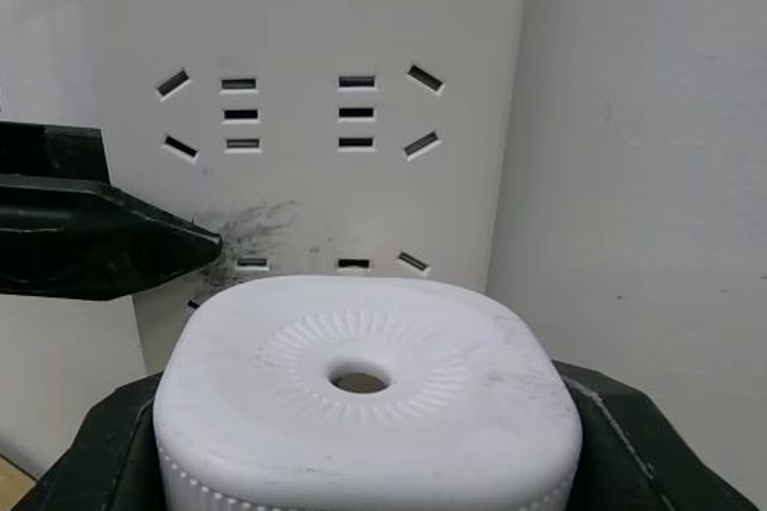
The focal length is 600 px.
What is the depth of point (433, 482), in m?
0.063
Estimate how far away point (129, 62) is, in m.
0.127
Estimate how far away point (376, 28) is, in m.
0.119
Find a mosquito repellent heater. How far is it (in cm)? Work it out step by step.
Position in the image: (365, 415)
Opposite edges: (163, 482), (572, 482)
Span in pixels = 572 - 163 = 409 px
Real span ≈ 4.9 cm
Distance = focal length * real span / span in pixels = 600 * 4.9 / 409 = 7.2 cm
